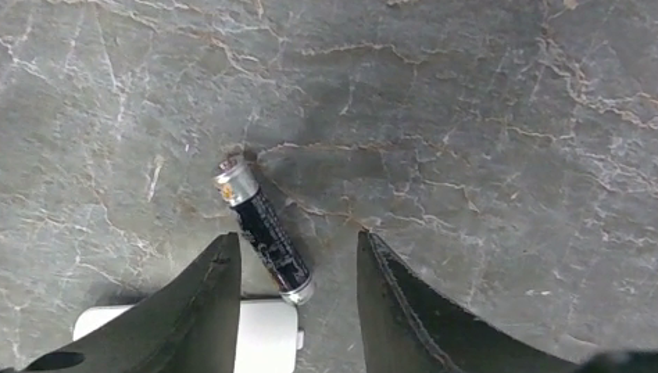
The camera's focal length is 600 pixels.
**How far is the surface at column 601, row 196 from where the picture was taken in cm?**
16.7 cm

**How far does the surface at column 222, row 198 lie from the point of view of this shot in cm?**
15.2 cm

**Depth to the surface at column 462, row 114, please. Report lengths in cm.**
15.4 cm

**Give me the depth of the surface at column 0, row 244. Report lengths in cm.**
15.5 cm

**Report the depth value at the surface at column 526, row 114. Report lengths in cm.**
15.6 cm

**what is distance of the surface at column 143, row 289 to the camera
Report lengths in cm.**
16.4 cm

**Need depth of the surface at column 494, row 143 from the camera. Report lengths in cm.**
15.8 cm

